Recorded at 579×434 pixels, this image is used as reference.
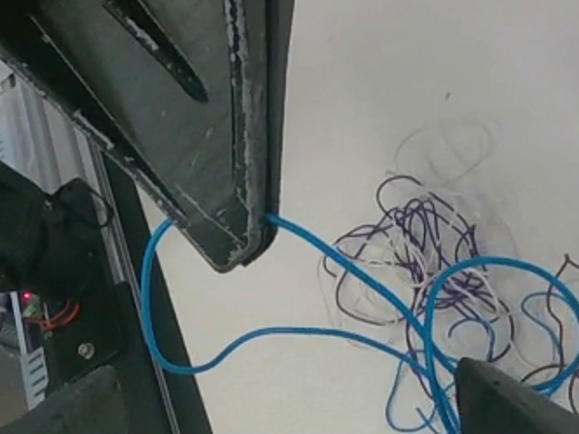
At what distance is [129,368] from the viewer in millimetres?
547

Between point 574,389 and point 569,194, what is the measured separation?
128mm

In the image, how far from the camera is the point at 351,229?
50.8 cm

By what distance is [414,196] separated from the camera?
495 mm

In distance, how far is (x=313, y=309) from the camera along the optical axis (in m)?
0.494

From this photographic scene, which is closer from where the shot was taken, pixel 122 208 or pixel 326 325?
pixel 326 325

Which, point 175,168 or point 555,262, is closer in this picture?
point 175,168

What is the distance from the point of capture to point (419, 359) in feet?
1.444

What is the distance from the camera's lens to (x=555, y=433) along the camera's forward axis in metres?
0.099

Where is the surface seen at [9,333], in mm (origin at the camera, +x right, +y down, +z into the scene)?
(-261, 109, 628)

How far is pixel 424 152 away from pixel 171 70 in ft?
1.272

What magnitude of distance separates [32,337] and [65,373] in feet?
0.211

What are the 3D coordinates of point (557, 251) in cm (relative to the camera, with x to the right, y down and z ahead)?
(17.0, 2.2, 43.0)

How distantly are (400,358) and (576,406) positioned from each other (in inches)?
4.47

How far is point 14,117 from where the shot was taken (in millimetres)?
769

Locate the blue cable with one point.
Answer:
(271, 330)

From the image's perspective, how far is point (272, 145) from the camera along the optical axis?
0.146 m
